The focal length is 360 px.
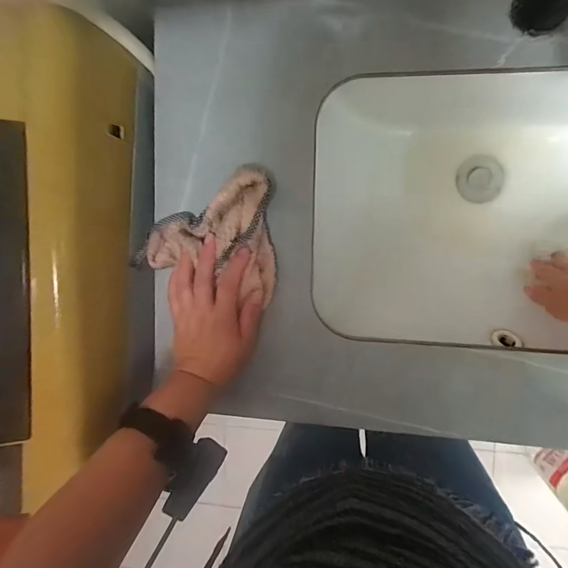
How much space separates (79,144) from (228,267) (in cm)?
18.5

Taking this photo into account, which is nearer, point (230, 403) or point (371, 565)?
point (371, 565)

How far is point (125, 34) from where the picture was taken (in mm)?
359

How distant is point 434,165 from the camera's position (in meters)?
0.47

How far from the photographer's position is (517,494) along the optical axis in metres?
1.19

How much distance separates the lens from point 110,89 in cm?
36.6

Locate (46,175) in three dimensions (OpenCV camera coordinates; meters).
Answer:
(-0.219, -0.101, 0.333)

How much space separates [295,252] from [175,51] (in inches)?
9.97

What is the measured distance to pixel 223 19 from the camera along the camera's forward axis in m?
0.37

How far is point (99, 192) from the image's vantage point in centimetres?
37.1

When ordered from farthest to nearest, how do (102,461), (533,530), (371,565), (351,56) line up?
(533,530)
(351,56)
(102,461)
(371,565)

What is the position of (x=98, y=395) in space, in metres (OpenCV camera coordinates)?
(-0.207, 0.123, 0.426)

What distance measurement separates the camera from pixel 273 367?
409 mm

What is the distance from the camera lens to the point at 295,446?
0.70m

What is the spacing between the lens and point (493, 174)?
470mm

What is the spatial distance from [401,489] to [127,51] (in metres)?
0.55

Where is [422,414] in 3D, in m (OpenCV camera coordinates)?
(0.149, 0.139, 0.394)

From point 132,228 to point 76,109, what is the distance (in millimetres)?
133

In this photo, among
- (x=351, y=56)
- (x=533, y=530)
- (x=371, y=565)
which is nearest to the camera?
(x=371, y=565)

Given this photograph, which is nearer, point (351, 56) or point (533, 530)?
point (351, 56)

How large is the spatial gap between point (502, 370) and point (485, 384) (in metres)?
0.02

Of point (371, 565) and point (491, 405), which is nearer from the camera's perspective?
point (371, 565)
